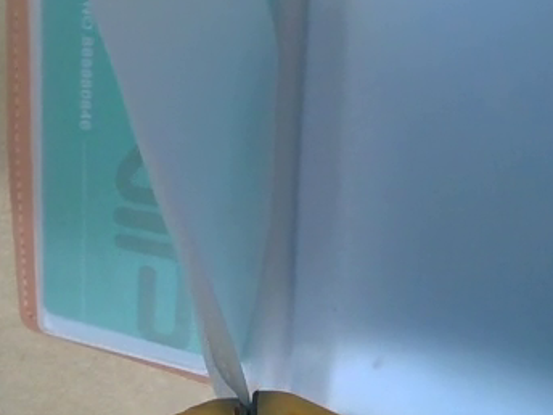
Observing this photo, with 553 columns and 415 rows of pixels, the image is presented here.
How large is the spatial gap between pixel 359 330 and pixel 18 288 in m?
0.10

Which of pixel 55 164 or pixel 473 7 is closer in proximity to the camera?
pixel 473 7

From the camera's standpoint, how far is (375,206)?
118 millimetres

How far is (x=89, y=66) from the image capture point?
13.9 centimetres

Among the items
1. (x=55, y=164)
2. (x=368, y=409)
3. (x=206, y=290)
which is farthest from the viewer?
(x=55, y=164)

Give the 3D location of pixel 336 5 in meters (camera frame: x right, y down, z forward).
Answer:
(0.011, -0.036, 0.114)

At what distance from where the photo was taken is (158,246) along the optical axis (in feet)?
0.46

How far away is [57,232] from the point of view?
152 millimetres

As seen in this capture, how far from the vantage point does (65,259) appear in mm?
153

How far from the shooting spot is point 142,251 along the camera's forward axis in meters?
0.14

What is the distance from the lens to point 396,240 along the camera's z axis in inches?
4.63

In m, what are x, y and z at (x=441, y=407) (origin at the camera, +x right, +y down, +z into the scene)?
(0.031, 0.038, 0.121)

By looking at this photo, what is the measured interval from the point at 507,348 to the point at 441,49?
0.05 metres

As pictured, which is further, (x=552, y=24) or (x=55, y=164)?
(x=55, y=164)

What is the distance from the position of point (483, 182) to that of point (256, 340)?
0.06m

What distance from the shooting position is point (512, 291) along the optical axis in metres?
0.11

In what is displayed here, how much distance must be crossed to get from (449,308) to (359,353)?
0.80 inches

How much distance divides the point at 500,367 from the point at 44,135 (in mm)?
111

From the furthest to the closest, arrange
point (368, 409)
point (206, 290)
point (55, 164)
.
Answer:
1. point (55, 164)
2. point (368, 409)
3. point (206, 290)

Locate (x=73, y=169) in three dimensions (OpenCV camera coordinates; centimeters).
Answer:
(-4.8, -0.9, 14.7)

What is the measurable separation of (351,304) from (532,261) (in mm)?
34

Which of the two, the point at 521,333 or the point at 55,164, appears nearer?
the point at 521,333

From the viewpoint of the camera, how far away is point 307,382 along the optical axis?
5.17 inches
